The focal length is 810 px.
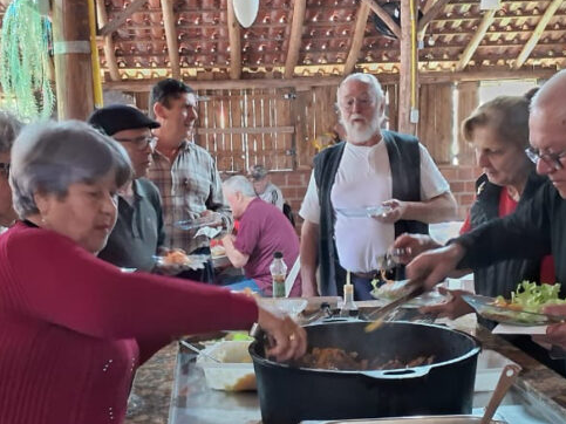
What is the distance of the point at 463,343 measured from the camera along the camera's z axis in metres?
1.75

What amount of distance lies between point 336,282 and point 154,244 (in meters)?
0.99

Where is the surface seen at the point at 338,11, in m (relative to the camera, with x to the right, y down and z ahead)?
(0.75, -2.74, 11.06)

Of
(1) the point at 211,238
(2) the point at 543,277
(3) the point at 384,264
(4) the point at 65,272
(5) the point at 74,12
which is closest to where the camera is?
(4) the point at 65,272

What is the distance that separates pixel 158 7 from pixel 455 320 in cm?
900

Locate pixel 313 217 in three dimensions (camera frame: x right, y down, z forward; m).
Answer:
(0.16, 0.03, 4.14)

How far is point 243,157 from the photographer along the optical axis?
1192 centimetres

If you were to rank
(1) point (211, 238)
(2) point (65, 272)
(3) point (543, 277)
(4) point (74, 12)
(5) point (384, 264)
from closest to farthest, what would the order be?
(2) point (65, 272)
(3) point (543, 277)
(5) point (384, 264)
(4) point (74, 12)
(1) point (211, 238)

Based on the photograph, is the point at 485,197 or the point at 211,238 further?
the point at 211,238

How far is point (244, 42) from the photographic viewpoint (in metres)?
11.5

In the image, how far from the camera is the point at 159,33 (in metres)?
11.2

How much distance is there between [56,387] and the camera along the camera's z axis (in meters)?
1.55

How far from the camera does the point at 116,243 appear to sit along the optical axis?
10.8 ft

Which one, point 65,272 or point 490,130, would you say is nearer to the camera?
point 65,272

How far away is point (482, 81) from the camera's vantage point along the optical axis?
40.1 ft

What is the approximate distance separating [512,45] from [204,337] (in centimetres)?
1052

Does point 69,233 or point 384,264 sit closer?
point 69,233

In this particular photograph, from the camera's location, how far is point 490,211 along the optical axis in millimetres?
2995

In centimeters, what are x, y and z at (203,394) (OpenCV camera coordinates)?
(-20, 45, 200)

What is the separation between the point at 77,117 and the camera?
3727 mm

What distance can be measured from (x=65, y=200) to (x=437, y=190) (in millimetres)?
2636

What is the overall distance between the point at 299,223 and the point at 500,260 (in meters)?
8.95

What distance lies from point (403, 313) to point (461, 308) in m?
0.18
